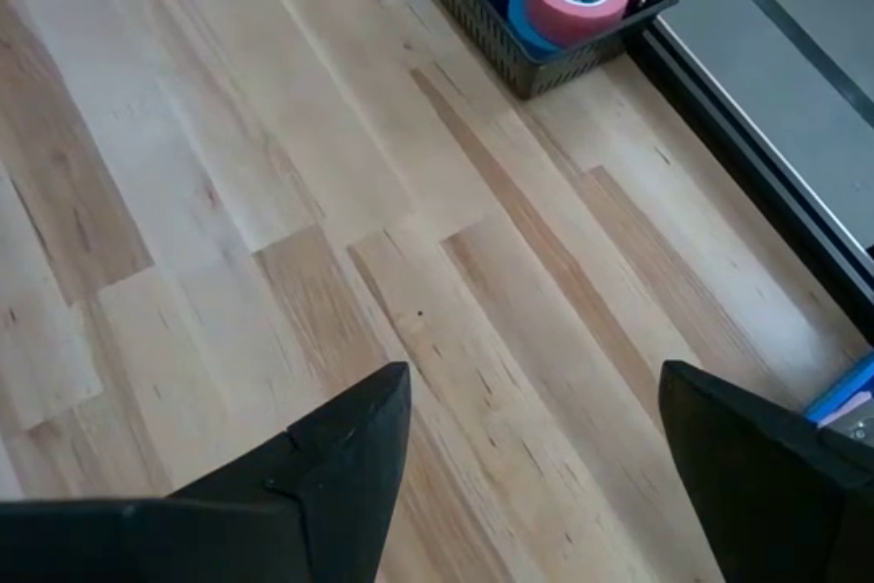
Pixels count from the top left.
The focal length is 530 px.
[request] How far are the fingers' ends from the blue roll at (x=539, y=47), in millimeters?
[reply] The fingertips are 267mm from the blue roll at (x=539, y=47).
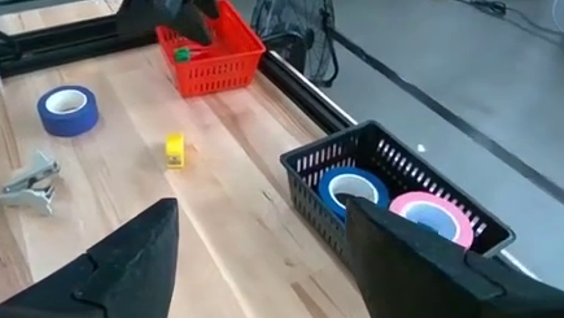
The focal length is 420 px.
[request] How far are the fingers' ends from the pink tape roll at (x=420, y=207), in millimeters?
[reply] The fingertips are 266mm from the pink tape roll at (x=420, y=207).
